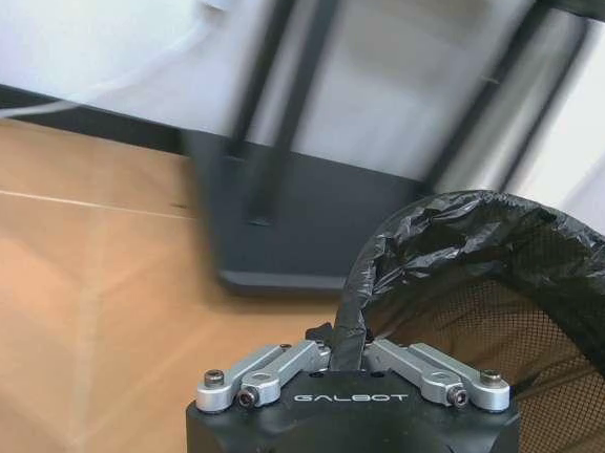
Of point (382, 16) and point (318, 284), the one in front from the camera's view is point (318, 284).
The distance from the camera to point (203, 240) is 28.8 in.
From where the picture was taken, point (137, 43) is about 30.5 in away.
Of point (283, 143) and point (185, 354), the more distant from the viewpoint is point (283, 143).
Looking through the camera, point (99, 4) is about 28.5 in away.
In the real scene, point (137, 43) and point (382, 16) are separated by 19.2 in, point to point.
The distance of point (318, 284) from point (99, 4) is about 23.7 in.
